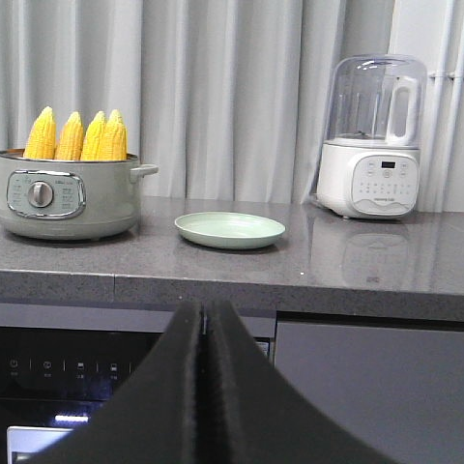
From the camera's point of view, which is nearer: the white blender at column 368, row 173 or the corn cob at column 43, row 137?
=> corn cob
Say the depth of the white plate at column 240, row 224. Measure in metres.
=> 0.917
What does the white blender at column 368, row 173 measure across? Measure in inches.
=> 8.9
